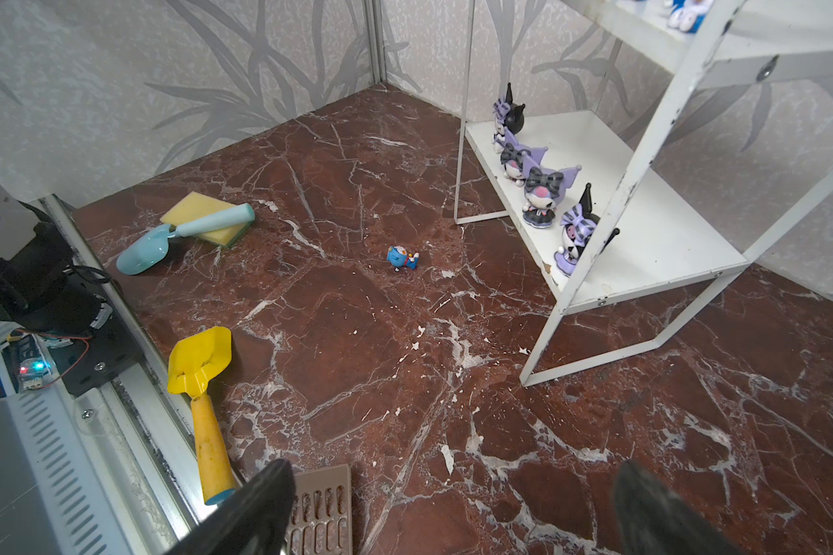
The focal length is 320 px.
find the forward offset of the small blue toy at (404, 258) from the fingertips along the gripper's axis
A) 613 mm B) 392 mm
B) 392 mm
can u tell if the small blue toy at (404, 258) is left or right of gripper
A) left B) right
A) left
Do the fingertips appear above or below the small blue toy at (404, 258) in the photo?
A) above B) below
B) below
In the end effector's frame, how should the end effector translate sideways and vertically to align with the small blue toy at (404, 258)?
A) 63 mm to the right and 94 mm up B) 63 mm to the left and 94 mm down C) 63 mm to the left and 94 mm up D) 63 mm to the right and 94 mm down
B) 63 mm to the left and 94 mm down
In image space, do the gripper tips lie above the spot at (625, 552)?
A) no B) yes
B) yes
